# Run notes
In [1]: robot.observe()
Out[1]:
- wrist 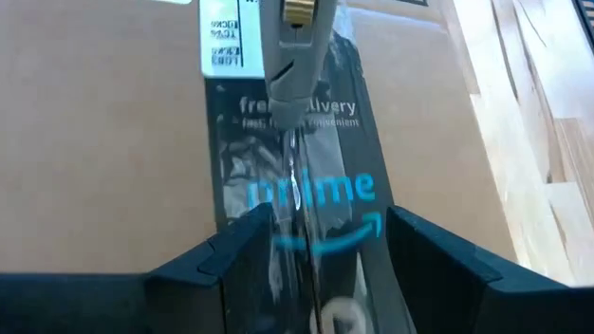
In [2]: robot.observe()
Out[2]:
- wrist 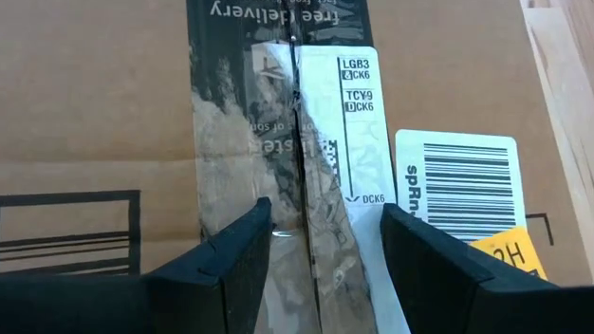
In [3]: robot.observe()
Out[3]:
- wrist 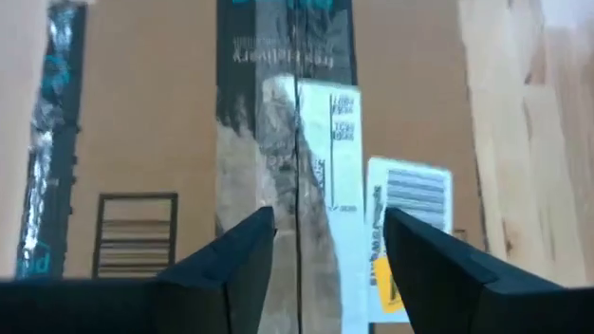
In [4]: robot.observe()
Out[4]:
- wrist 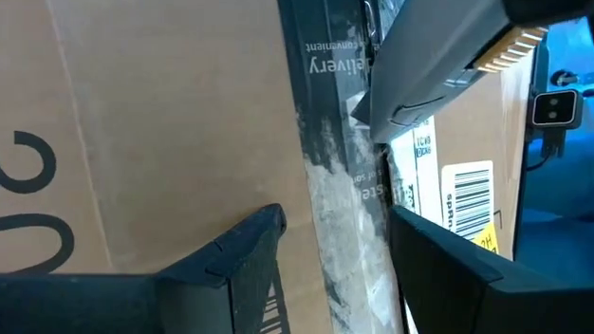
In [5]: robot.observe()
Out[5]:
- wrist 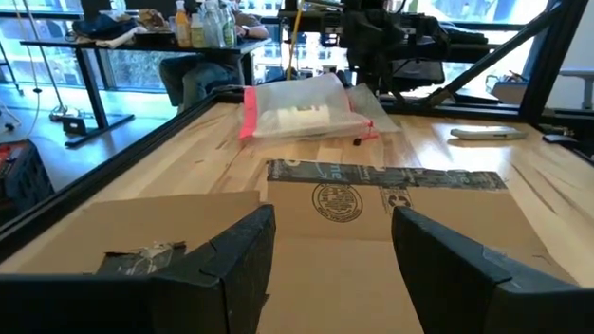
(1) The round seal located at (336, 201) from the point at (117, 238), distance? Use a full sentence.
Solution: The vector from the round seal located at (336, 201) to the point at (117, 238) has a length of 21.7 cm.
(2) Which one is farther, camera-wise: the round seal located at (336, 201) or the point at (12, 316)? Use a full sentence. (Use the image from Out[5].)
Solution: In terms of distance to the camera, between the round seal located at (336, 201) and the point at (12, 316) the larger belongs to the round seal located at (336, 201).
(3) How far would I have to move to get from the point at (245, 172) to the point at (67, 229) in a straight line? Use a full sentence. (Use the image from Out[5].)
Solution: In the real scene, the point at (245, 172) and the point at (67, 229) are separated by 22.4 cm, point to point.
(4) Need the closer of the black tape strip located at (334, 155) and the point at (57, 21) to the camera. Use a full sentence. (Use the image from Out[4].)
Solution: The black tape strip located at (334, 155) and the point at (57, 21) differ in depth, and the closer of them is the point at (57, 21).
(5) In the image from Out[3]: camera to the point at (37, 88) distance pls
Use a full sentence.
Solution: Measured from the camera, the point at (37, 88) is 26.5 cm away.
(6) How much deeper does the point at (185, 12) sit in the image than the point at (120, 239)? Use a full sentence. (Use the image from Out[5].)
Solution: Along the optical axis, the point at (185, 12) is offset behind the point at (120, 239) by 171.6 cm.
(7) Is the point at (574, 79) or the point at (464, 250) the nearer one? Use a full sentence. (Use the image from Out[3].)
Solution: Of the point at (574, 79) and the point at (464, 250), nearest the camera position is the point at (464, 250).
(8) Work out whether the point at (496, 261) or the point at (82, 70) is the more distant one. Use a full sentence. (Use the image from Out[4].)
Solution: Given the point at (496, 261) and the point at (82, 70), the farther one from the lens is the point at (82, 70).
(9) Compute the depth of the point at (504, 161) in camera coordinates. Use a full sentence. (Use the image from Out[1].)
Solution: From the lens, the point at (504, 161) is about 31.6 cm away.
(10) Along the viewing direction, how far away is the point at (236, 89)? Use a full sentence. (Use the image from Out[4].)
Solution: The scene depth at the point at (236, 89) is 11.2 cm.
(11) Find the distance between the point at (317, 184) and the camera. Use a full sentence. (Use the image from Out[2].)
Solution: The distance between the lens and the point at (317, 184) is 10.3 cm.
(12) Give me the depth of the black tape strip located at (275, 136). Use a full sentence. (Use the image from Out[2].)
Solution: Along the camera's viewing axis, the black tape strip located at (275, 136) is 10.5 cm out.
